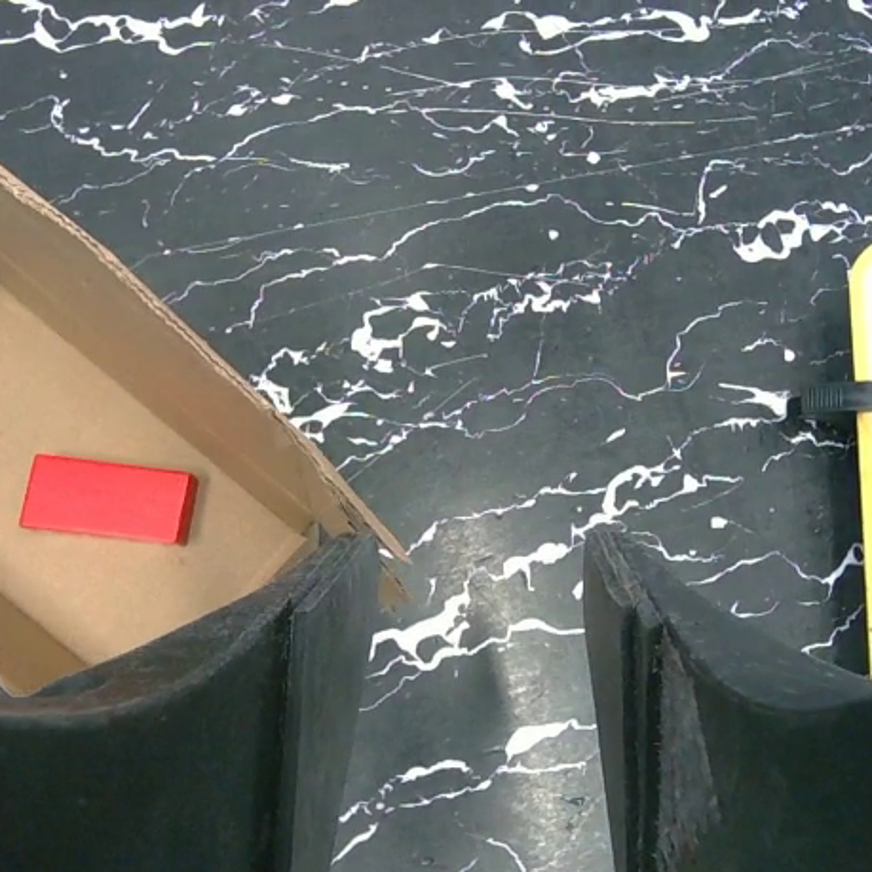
Question: Horizontally speaking, does the box at (x=44, y=350) need to move left or right to be in the middle of the image?
A) right
B) left
Answer: A

Question: Is the red block at (x=73, y=494) located up or down from the box at (x=44, y=350), as seen in the picture?
A) down
B) up
Answer: A

Question: Horizontally speaking, does the red block at (x=73, y=494) need to move left or right to be in the middle of the image?
A) left
B) right
Answer: B

Question: Would the robot find the red block at (x=73, y=494) narrow enough for its fingers, which open to 1.1 cm?
A) No
B) Yes
Answer: A

